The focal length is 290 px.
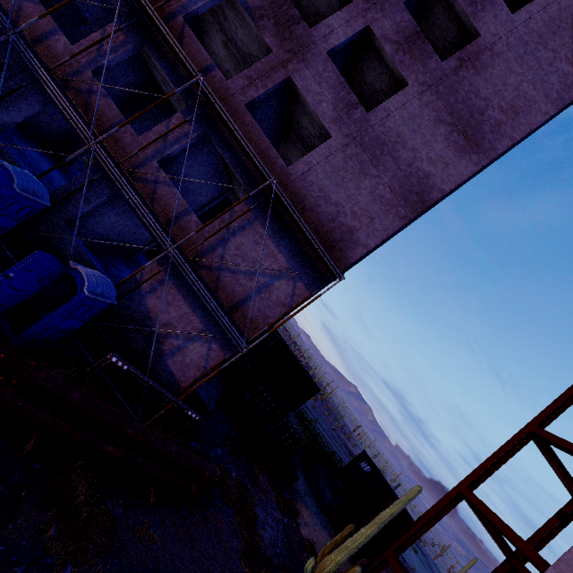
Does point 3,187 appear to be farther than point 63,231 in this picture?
No

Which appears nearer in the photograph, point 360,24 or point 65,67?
point 65,67

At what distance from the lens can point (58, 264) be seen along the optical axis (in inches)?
289

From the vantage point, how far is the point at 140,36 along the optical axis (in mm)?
10742

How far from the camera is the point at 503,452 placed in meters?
12.2

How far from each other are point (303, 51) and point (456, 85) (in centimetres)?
652

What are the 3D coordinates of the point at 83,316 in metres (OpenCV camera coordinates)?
(-5.64, 0.83, 7.97)

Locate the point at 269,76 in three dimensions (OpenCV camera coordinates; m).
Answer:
(-0.65, -8.22, 11.22)

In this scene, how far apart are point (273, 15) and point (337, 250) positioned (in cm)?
956

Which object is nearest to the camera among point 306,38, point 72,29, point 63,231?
point 63,231

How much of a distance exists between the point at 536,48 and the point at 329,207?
38.3ft

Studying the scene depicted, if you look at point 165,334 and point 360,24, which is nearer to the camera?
point 165,334

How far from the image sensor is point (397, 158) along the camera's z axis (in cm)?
1170

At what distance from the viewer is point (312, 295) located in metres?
11.0

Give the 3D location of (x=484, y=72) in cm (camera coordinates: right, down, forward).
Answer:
(842, -907, 1216)

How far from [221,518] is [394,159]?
48.8 ft

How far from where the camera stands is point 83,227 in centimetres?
1226

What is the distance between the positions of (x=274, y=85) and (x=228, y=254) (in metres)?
6.89

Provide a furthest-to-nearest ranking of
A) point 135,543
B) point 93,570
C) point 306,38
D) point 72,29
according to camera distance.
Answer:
point 72,29 → point 306,38 → point 135,543 → point 93,570

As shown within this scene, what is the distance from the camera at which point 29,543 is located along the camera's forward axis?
496cm

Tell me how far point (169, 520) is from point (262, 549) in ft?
16.4

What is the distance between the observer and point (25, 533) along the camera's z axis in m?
5.00

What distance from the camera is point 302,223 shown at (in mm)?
9875
